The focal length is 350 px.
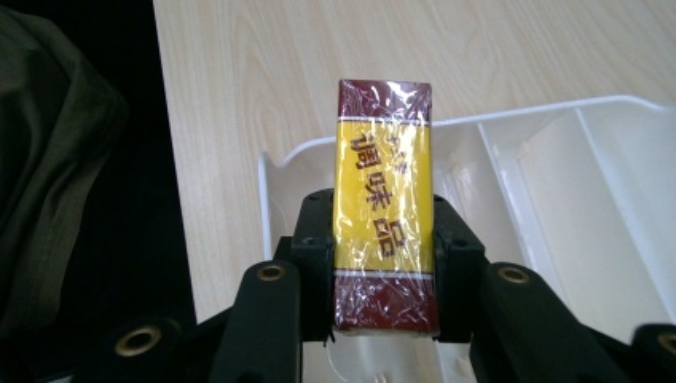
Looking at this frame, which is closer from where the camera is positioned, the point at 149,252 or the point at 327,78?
the point at 327,78

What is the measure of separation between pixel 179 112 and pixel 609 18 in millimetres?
355

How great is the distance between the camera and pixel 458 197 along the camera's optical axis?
9.24 inches

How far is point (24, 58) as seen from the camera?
1.035ft

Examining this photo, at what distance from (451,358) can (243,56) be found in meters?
0.260

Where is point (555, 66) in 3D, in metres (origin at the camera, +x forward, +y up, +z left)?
(0.270, 0.098, -0.171)

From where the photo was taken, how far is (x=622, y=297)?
19.4cm

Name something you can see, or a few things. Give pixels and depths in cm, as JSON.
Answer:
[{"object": "dark sleeve", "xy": [56, 174], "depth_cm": 32.0}]

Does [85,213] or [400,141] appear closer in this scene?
[400,141]

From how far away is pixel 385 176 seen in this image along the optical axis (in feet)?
0.284

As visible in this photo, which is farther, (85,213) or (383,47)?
(85,213)

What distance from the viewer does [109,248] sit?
1.057 feet

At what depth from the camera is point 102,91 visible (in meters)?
0.360

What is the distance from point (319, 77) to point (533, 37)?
17.7 centimetres

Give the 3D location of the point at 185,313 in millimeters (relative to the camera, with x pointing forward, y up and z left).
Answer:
(322, -114, 142)

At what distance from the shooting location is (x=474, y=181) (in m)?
0.236

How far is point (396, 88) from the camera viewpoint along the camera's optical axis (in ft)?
0.303

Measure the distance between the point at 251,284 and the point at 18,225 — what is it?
1.166ft
